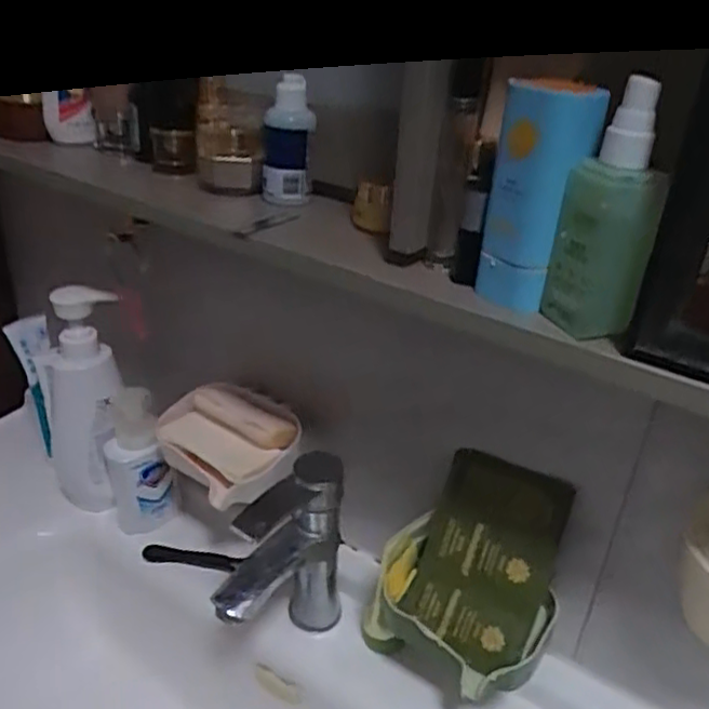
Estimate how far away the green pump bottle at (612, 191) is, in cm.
35.7
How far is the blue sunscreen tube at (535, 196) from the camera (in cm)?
38.2
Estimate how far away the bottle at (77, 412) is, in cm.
71.5
